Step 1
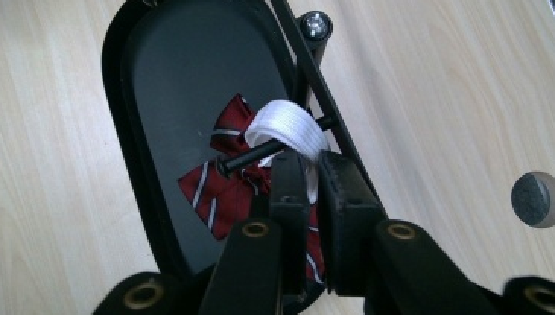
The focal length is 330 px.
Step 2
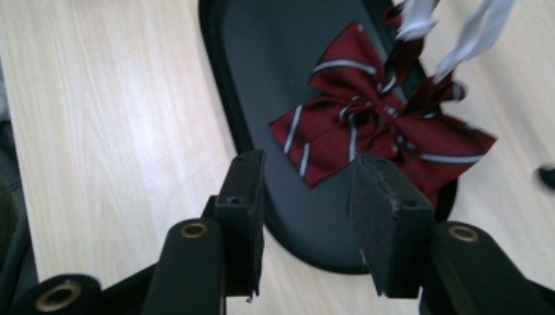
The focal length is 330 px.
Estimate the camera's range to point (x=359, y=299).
25.5 cm
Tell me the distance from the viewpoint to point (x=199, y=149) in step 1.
28.8 cm
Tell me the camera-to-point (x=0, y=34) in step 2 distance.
31.7 cm
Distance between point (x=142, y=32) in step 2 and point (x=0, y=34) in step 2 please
14.4 cm
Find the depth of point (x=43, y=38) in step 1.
30.1 cm
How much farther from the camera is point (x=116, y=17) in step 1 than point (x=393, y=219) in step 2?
21.3 cm
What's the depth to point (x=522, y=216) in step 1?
28.7 cm
